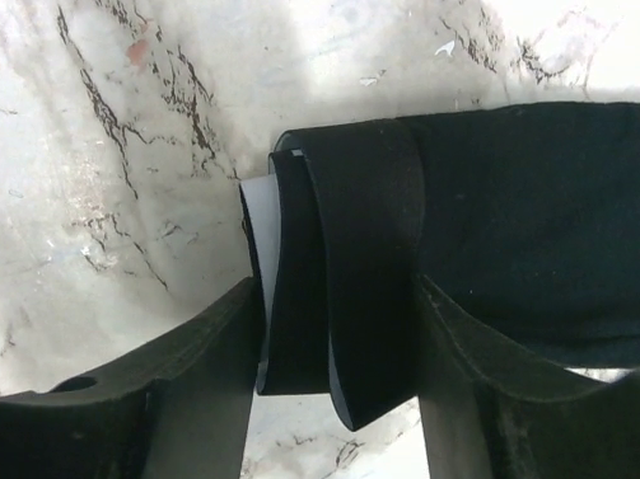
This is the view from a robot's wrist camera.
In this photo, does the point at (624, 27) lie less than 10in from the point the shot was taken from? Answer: Yes
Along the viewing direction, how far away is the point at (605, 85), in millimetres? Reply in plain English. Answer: The point at (605, 85) lies at roughly 158mm from the camera.
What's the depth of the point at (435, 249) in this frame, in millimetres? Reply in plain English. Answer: The range from the camera to the point at (435, 249) is 145mm.
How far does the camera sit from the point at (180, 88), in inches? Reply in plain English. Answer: From the viewpoint of this photo, the point at (180, 88) is 5.1in away.
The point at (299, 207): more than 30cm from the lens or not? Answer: No
